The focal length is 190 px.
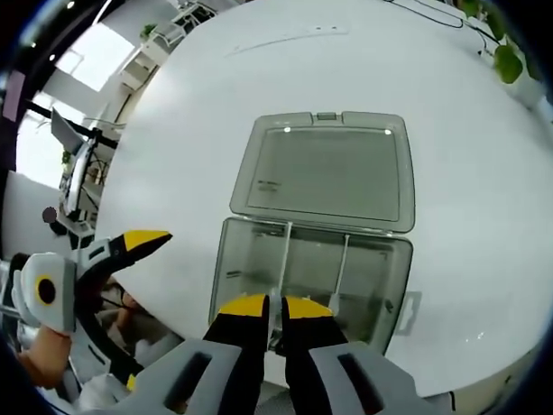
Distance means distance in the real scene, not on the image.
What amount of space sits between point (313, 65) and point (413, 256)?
0.962 ft

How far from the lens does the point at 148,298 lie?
10.17 inches

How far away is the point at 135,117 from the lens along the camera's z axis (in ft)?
1.543

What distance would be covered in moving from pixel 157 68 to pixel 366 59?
15.609ft

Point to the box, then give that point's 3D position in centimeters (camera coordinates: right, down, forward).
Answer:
[248, 260], at (-3.0, 5.7, 20.1)

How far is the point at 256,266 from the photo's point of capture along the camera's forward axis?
19.6cm

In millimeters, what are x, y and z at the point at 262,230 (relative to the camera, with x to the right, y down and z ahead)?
(-14, 24, 201)

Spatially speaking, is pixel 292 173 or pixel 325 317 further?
pixel 292 173

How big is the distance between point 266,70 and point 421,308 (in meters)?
0.394

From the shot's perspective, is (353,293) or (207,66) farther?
(207,66)

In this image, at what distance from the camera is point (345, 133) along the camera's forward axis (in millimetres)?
171

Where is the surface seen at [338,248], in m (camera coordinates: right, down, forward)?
(0.058, 0.038, 0.170)

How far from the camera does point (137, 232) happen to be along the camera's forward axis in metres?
0.140

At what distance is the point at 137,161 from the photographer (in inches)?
14.45

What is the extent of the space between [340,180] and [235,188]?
9.9 centimetres

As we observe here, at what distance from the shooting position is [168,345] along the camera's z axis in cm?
19.9

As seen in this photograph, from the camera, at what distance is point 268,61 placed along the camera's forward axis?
0.901 ft

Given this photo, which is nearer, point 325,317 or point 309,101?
point 325,317
